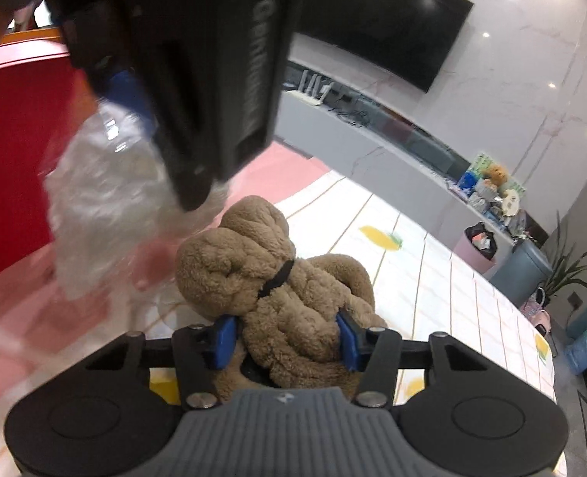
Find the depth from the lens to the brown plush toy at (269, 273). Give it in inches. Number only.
4.6
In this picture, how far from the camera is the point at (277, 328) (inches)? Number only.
4.3
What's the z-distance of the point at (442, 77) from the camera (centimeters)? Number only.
127.6
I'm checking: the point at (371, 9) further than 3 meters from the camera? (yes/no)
no
